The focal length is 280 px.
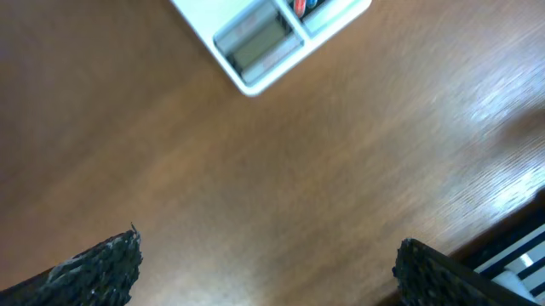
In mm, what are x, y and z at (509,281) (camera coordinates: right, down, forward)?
(213, 116, 246)

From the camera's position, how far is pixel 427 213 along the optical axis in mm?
278

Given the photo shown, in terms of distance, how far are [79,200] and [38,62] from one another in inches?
5.95

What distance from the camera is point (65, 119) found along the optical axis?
29.0cm

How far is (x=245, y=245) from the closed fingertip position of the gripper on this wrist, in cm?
20.6

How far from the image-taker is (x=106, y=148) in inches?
11.42

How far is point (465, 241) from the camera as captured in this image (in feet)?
0.911

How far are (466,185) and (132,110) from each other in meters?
0.348

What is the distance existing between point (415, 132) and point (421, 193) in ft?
0.203

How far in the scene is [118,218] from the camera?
0.295 m

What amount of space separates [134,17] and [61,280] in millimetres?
289

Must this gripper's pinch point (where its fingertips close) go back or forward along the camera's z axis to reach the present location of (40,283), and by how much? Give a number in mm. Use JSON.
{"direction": "back", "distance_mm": 34}

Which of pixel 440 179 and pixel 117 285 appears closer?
pixel 117 285

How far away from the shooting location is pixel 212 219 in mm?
290

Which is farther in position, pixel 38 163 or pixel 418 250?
pixel 38 163

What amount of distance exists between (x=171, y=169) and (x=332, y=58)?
19.9 cm

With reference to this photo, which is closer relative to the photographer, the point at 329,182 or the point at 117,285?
the point at 117,285

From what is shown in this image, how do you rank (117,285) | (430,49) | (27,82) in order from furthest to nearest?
(27,82), (430,49), (117,285)

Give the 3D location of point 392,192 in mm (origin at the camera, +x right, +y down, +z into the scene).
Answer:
(121, 40, 278)

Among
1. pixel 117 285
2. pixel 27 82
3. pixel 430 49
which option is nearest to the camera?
pixel 117 285

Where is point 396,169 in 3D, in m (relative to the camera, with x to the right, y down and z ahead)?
(0.124, 0.016, 0.276)

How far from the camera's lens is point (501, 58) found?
0.263m

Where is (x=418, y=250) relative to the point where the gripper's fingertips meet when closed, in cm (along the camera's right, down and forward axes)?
(4.8, -0.3, -0.7)

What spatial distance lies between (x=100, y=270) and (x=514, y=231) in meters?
0.346

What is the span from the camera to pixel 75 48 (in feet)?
0.933

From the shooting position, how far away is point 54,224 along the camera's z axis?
11.78 inches

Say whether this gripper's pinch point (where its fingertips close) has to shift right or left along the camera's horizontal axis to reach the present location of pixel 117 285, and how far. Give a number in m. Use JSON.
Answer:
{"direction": "left", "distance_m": 0.046}
